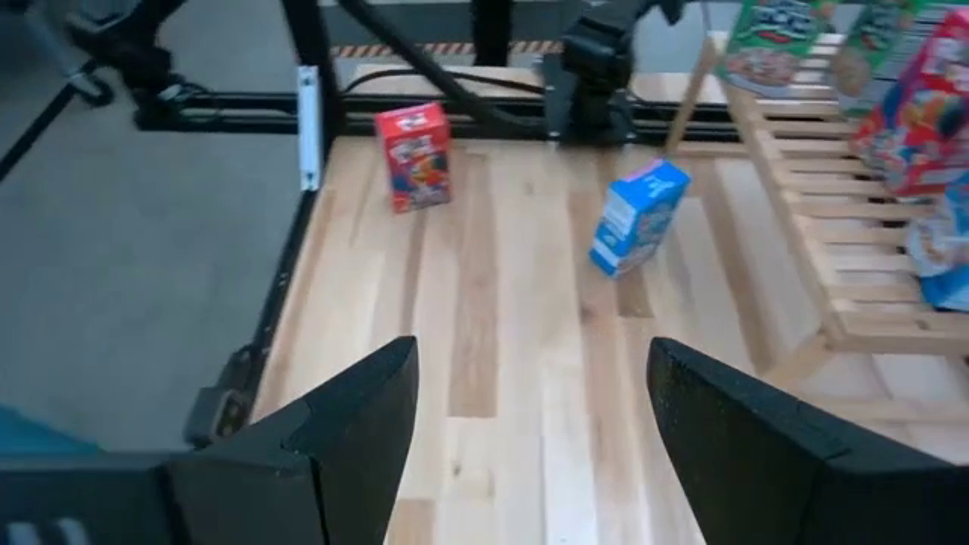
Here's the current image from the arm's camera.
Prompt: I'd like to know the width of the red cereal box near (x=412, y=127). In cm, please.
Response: Around 7.0 cm across.

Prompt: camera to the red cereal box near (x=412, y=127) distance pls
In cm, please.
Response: The depth is 53.4 cm.

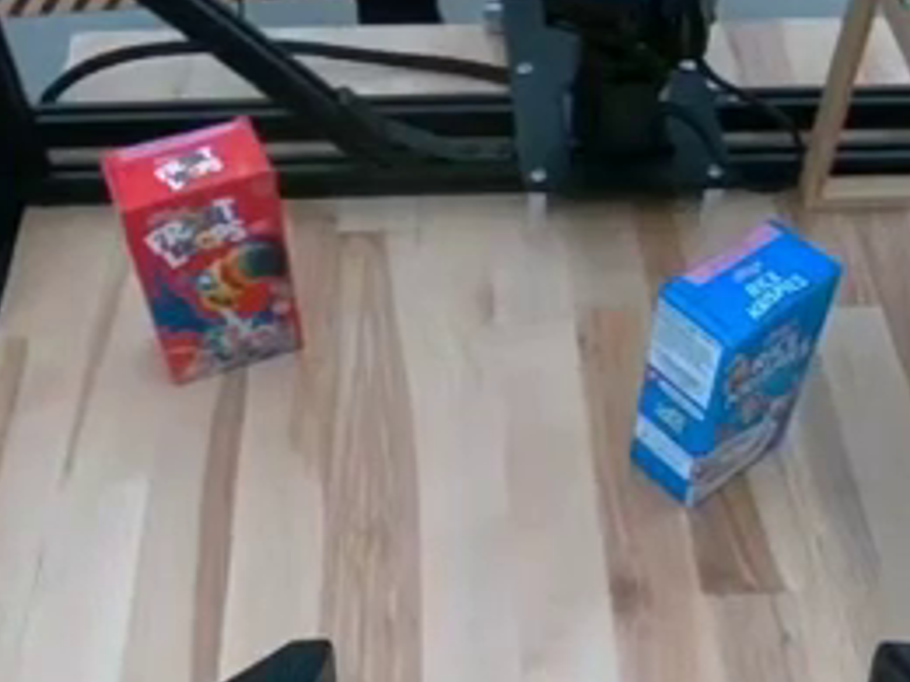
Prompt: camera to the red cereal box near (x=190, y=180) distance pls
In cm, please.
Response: The depth is 52.3 cm.

